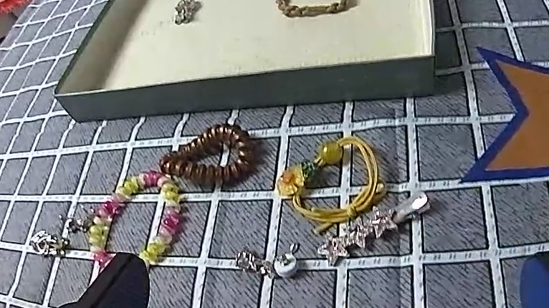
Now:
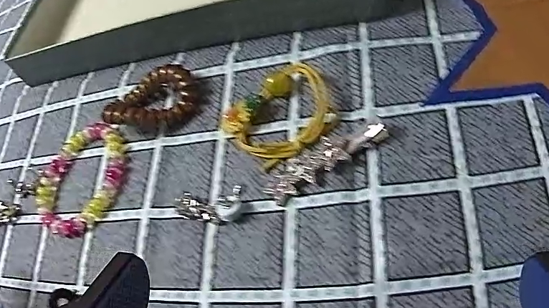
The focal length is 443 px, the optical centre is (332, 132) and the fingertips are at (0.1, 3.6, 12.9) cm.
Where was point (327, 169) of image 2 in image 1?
[376, 236]
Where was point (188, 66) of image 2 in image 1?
[244, 125]
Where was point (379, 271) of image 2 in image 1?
out of view
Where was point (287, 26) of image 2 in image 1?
[339, 96]
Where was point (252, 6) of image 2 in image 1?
[308, 77]
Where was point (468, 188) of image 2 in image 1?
[497, 258]
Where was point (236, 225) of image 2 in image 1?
[291, 280]
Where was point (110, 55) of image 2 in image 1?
[163, 104]
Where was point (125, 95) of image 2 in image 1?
[181, 147]
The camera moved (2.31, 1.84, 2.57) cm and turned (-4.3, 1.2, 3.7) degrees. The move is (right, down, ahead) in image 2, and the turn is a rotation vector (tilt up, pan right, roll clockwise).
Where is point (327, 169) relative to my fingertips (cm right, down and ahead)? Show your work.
In image 1: (376, 236)
Lens distortion: small
Without the rotation = (376, 236) rotated by (4.3, -1.2, -3.7) degrees = (372, 199)
Parallax in x = 372 - 327 = 45 px
Pixels from centre = 372 - 332 = 40 px
Depth = (focal length * move right - pixels from centre * move ahead) / parallax = (443 * 2.31 - 40 * 2.57) / 45 = (1023.33 - 102.8) / 45 = 920.53 / 45 = 20.5 cm
Right of the camera = (x - centre x) * depth / focal length = (327 - 332) * 20.5 / 443 = -0.2 cm
Down from the camera = (y - centre y) * depth / focal length = (169 - 132) * 20.5 / 443 = 1.7 cm
From the fingertips = (right, down, depth) - fingertips = (-0.2, 1.7, 20.5) - (0.1, 3.6, 12.9) = (-0.3, -1.9, 7.6) cm
If I closed now, would that point be between the fingertips? no
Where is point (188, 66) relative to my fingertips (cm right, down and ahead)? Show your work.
In image 1: (244, 125)
Lens distortion: too large to triangulate
Estimated depth ~ 26.0 cm
Right of the camera ~ -8.9 cm
Down from the camera ~ -4.1 cm
From the fingertips = (right, down, depth) - fingertips = (-8.9, -4.1, 26.0) - (0.1, 3.6, 12.9) = (-9.0, -7.7, 13.1) cm
If I closed now, would that point be between the fingertips? no
